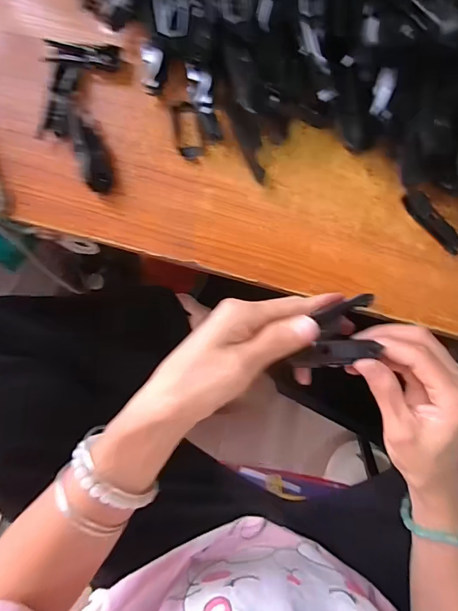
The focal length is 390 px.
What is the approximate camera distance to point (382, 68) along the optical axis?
258 millimetres

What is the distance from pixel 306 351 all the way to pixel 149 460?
0.404 ft

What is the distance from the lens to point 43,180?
0.355 meters

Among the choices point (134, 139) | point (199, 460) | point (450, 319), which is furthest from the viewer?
point (199, 460)

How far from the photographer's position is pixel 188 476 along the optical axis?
0.494 meters

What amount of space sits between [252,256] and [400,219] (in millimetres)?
131

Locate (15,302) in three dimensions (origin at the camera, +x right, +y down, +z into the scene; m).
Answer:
(-0.176, -0.008, 0.378)

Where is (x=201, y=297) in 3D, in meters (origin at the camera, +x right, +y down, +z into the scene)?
(-0.034, -0.018, 0.618)

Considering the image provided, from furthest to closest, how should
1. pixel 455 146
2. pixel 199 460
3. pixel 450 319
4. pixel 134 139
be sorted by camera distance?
pixel 199 460
pixel 134 139
pixel 450 319
pixel 455 146

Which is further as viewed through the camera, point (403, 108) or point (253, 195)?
point (253, 195)

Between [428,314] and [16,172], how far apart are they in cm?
36.5

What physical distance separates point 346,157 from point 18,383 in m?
0.338

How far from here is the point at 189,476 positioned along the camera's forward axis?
0.494 metres

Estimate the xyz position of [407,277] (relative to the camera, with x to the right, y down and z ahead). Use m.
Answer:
(0.151, -0.025, 0.308)

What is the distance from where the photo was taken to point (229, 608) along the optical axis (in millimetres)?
295

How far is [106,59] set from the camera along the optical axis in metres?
0.340

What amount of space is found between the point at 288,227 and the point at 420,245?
11.3 centimetres

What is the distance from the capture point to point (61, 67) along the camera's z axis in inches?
13.48

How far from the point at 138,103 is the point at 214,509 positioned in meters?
0.441

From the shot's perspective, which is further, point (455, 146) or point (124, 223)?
point (124, 223)

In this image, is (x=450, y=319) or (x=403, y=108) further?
(x=450, y=319)

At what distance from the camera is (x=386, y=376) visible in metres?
0.250

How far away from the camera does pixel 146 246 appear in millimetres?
342
